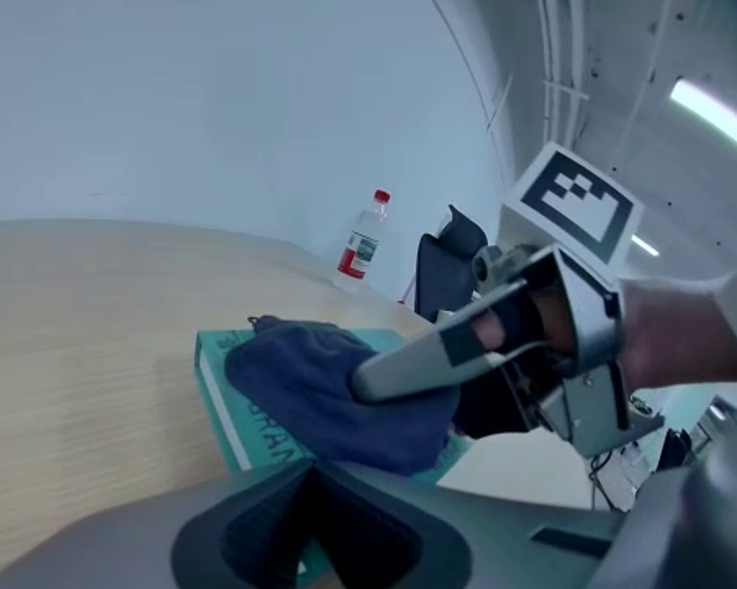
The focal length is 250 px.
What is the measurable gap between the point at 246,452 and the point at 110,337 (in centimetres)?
16.9

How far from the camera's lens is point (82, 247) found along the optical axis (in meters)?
0.239

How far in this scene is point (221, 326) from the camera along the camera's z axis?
0.237m

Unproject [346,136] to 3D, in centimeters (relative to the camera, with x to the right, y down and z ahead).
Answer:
(-6.1, -62.2, 92.0)

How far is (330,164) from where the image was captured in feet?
3.021

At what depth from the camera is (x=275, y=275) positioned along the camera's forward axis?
1.566 ft

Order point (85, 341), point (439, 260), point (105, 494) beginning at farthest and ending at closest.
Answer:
point (439, 260), point (85, 341), point (105, 494)

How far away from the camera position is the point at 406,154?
126.1cm

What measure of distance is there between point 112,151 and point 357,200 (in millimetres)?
935

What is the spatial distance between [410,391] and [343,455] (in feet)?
0.155

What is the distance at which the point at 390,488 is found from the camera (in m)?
0.070

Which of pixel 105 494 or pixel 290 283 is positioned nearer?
pixel 105 494

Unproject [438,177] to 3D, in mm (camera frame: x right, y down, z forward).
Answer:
(467, -761, 1612)

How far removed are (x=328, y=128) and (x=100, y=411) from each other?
101.6 centimetres

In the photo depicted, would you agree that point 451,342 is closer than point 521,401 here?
Yes

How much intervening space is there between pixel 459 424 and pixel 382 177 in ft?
4.024

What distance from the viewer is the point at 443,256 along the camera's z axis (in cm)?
105.1

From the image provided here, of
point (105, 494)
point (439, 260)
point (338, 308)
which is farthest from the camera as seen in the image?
point (439, 260)

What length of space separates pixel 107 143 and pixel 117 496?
0.718m

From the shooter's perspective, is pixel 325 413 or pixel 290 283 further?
pixel 290 283

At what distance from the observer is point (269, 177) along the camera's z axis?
29.43 inches

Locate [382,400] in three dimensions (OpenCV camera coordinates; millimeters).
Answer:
(9, 56, 127)

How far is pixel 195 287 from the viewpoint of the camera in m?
0.290
